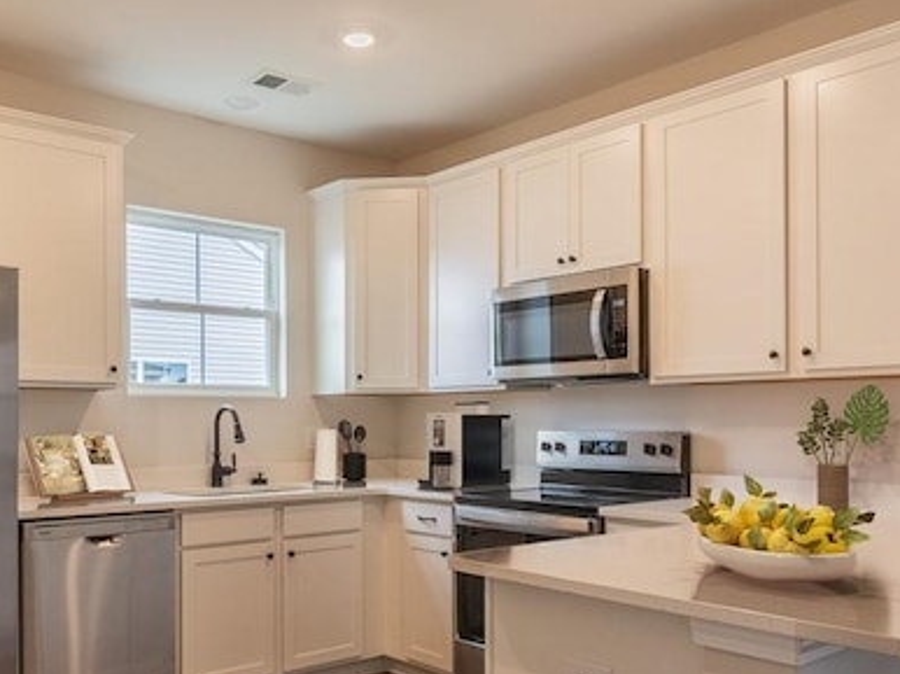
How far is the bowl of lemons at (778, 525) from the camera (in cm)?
163.2
